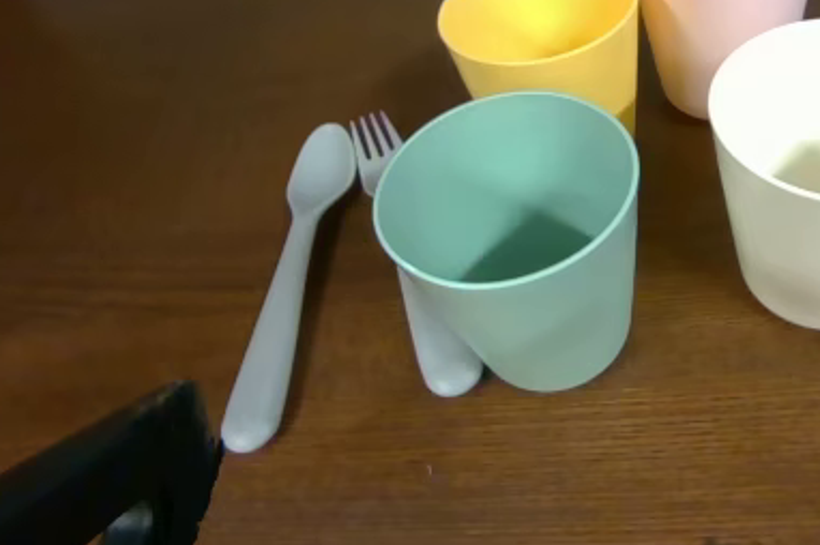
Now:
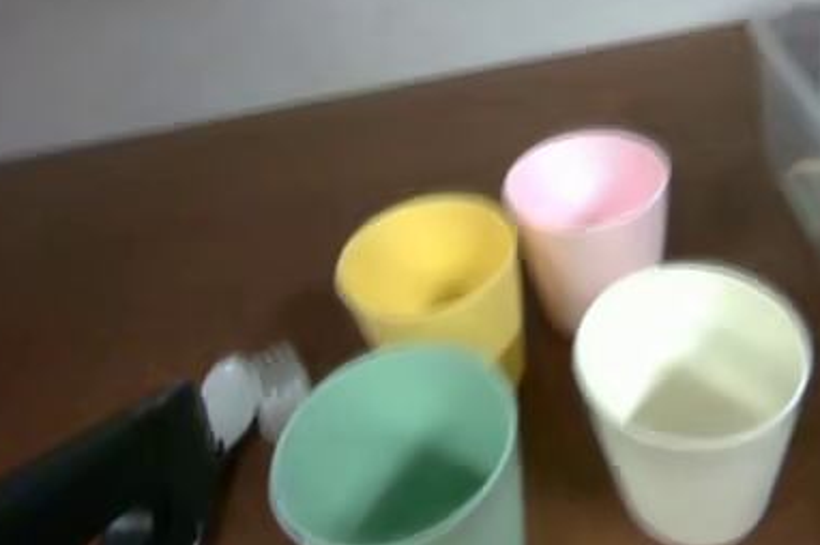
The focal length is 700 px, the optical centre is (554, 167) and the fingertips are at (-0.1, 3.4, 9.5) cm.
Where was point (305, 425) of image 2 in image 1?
[407, 166]
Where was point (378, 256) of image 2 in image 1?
[483, 6]
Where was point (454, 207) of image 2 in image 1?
out of view
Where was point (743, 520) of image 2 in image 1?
out of view
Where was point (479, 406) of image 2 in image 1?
[595, 160]
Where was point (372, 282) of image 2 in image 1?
[474, 31]
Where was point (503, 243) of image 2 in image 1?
out of view
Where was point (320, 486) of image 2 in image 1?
[422, 232]
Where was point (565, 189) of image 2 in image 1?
out of view
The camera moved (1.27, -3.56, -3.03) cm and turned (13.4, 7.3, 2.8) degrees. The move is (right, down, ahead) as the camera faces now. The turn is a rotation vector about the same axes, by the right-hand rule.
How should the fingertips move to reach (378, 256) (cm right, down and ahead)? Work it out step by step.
Same point in image 1: (483, 6)
Lens distortion: small
Corrected for the turn = (483, 6) rotated by (-13.4, -7.3, -2.8) degrees = (390, 177)
Shift in y = 177 − 256 = -79 px
Pixels from centre = 177 − 167 = 10 px
Depth = (focal length × move down − pixels from centre × move ahead) / shift = (700 × (-3.56) − 10 × (-3.03)) / (-79) = (-2492 − (-30.3)) / (-79) = -2461.7 / (-79) = 31.2 cm
Right of the camera = (x − centre x) × depth / focal length = (378 − 554) × 31.2 / 700 = -7.8 cm
Down from the camera = (y − centre y) × depth / focal length = (256 − 167) × 31.2 / 700 = 4.0 cm
From the fingertips = (right, down, depth) − fingertips = (-7.8, 4.0, 31.2) − (-0.1, 3.4, 9.5) = (-7.7, 0.6, 21.7) cm
Between the fingers? no
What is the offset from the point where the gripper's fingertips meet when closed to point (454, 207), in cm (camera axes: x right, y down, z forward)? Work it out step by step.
Same point in image 1: out of view, so can't triangulate
Depth by eye ≈ 32.1 cm
Right of the camera = (x − centre x) × depth / focal length = (454 − 554) × 32.1 / 700 = -4.6 cm
Down from the camera = (y − centre y) × depth / focal length = (207 − 167) × 32.1 / 700 = 1.8 cm
From the fingertips = (right, down, depth) − fingertips = (-4.6, 1.8, 32.1) − (-0.1, 3.4, 9.5) = (-4.5, -1.6, 22.6) cm
Between the fingers? no
